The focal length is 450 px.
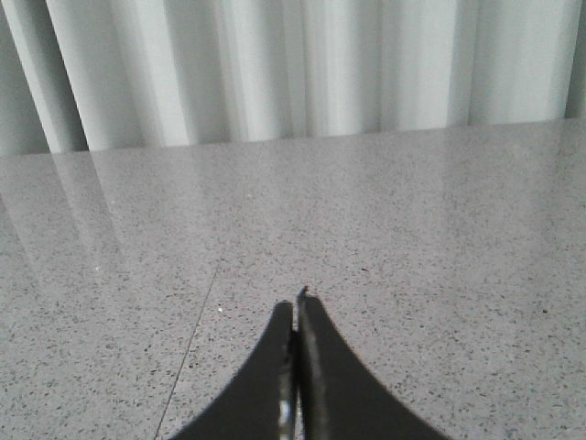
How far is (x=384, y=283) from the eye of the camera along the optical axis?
1.137 feet

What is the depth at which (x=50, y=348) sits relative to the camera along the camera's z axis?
0.31 metres

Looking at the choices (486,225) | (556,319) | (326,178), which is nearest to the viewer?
(556,319)

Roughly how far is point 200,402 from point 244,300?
0.09 meters

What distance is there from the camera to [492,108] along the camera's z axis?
2.252ft

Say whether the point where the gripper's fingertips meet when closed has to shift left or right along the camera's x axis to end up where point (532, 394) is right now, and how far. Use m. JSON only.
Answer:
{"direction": "right", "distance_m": 0.129}

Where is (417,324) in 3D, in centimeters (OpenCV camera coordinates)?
(8.5, 7.7, 30.4)

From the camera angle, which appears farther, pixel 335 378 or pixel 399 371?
pixel 399 371

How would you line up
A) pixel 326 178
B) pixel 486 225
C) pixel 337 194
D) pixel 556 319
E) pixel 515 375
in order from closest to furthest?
1. pixel 515 375
2. pixel 556 319
3. pixel 486 225
4. pixel 337 194
5. pixel 326 178

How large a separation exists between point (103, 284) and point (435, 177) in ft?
1.20

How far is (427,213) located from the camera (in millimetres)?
443

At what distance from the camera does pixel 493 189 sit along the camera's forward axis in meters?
0.48

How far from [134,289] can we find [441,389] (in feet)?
0.80

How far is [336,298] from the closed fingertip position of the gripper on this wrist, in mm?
224

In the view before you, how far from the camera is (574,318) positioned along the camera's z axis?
0.973ft

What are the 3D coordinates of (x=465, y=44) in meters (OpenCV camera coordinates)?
(0.247, -0.231, 0.639)

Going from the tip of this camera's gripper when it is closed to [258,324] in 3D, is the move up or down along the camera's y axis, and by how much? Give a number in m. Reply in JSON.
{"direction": "down", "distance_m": 0.049}

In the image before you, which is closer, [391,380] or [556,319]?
[391,380]

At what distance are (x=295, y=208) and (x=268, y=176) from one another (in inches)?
4.04

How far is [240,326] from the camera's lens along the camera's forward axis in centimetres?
31.6

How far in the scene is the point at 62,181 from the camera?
60.7 centimetres

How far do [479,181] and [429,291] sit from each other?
0.707ft

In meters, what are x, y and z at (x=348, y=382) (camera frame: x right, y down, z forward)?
(0.010, 0.029, 0.076)

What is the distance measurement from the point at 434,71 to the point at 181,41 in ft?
1.19

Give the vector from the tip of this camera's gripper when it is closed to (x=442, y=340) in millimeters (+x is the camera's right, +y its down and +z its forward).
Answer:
(94, 51, 172)

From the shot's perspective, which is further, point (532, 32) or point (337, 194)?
point (532, 32)

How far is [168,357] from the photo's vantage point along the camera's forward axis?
0.966ft
